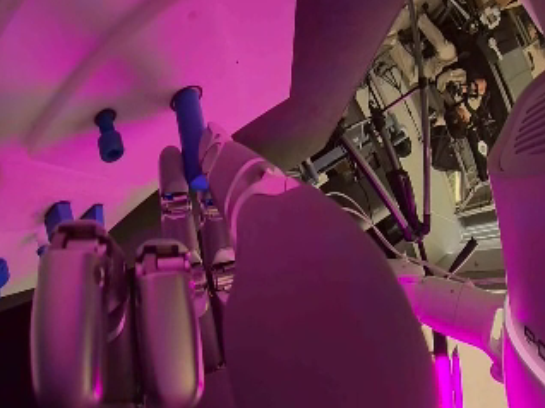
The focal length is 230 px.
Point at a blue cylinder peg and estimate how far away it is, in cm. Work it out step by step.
Position in the image: (112, 148)
Opposite edges: (105, 111), (113, 161)
Size in pixels = √((113 - 105)² + (161 - 111)²) = 51 px
True size ≈ 2.3 cm
Depth = focal length × true size / size in pixels = 230 × 2.3 / 51 = 10.4 cm
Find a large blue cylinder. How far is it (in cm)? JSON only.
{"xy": [185, 102], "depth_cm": 12.3}
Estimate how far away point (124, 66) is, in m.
0.09
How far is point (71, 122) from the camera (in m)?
0.09
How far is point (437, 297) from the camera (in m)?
0.37
